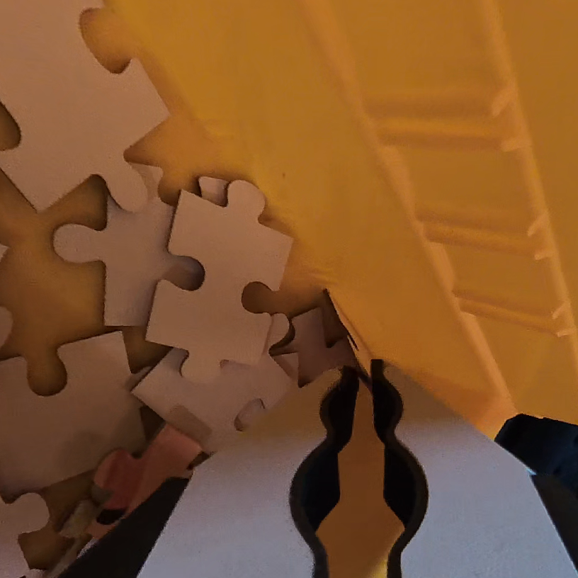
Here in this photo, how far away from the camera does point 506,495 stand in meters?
0.082

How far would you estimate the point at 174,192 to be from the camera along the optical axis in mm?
140

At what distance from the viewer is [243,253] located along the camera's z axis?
14.7cm

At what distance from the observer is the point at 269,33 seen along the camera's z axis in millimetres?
105

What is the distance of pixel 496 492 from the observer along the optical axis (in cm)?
8.3

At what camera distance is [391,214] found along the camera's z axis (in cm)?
12.1

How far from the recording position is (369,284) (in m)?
0.150
